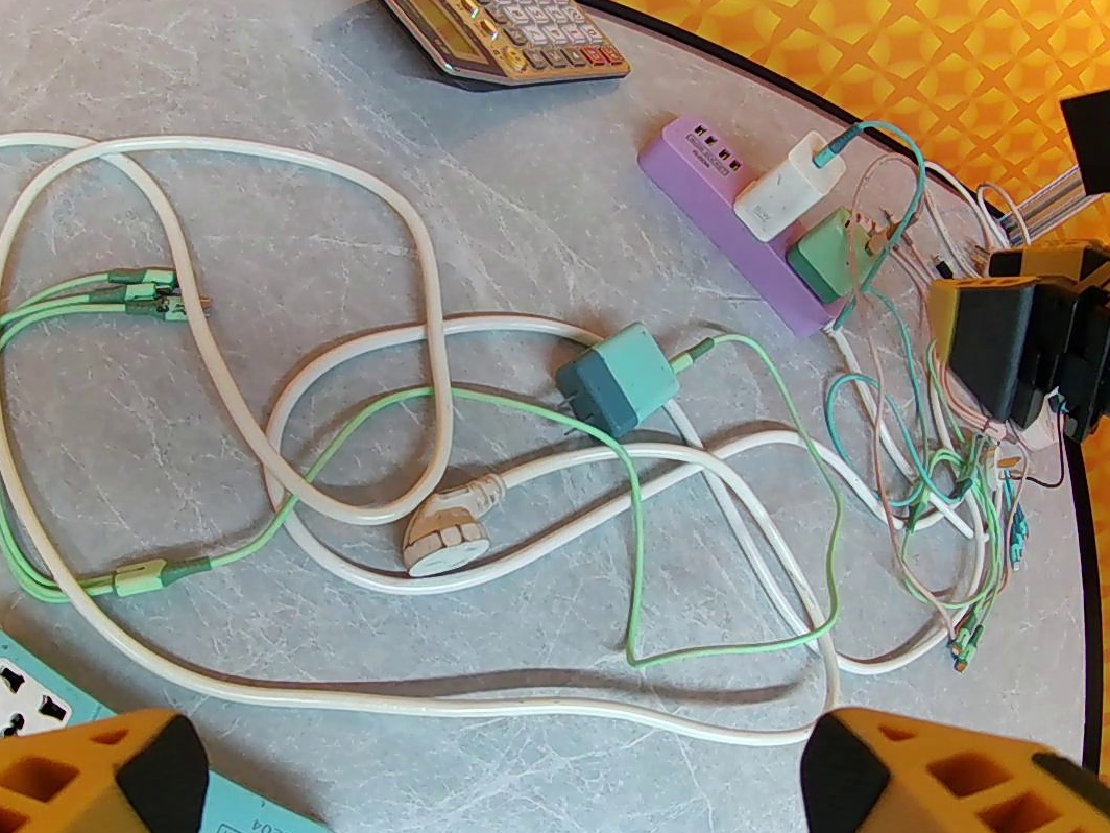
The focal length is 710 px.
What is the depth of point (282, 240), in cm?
31.8
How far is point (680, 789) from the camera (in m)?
0.29
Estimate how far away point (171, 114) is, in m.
0.32
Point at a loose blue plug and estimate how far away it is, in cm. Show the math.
Position in the image: (621, 377)
Edges: (575, 413), (662, 354)
Apparent span = √((662 - 575)² + (413 - 354)²) = 105 px
Real span ≈ 5.1 cm
Depth = focal length × real span / apparent span = 710 × 5.1 / 105 = 34.5 cm
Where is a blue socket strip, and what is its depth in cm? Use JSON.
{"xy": [15, 679], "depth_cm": 19.3}
